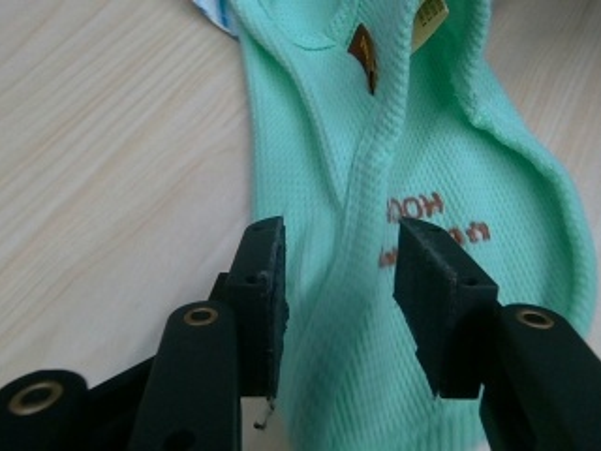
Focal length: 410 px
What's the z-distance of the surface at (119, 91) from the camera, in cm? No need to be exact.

The surface at (119, 91) sits about 18 centimetres away.

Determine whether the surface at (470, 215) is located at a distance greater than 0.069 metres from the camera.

yes

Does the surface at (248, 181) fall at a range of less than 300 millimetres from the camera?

yes

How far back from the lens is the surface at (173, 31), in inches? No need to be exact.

It's about 8 inches away.

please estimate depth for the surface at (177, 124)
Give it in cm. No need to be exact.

The depth is 17 centimetres.

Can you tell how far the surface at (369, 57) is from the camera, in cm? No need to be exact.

Somewhere near 18 centimetres.

